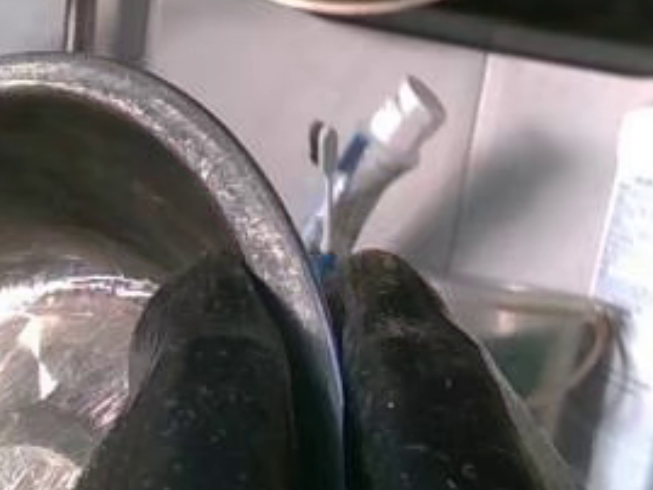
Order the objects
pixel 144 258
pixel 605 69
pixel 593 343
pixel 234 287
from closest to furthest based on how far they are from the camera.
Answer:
pixel 234 287 → pixel 144 258 → pixel 593 343 → pixel 605 69

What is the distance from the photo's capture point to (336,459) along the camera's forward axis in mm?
77

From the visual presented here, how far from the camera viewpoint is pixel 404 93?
461mm

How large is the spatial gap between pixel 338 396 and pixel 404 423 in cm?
1.2

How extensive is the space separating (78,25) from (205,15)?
7.1cm

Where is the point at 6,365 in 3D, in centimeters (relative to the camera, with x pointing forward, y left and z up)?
(16.8, 5.7, -2.1)

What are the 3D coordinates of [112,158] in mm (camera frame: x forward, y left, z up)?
(133, 30, 12)

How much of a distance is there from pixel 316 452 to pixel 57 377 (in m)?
0.094

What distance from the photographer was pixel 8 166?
15.2cm

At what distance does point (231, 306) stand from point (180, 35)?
1.597 feet

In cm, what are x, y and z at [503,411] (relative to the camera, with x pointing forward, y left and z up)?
(7.2, -1.3, -1.2)

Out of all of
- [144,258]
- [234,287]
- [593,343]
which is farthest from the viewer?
[593,343]

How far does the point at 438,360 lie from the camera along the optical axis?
7.6 cm

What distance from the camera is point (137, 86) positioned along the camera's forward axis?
11.7 cm

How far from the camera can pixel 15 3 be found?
1.819 ft

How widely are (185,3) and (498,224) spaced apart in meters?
0.213

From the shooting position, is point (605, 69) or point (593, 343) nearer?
point (593, 343)

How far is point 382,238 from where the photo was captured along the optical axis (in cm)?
55.7

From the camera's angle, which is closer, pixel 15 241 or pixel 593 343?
pixel 15 241

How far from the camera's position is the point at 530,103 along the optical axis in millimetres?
541

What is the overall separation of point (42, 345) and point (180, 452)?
110mm

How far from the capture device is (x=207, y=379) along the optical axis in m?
0.070
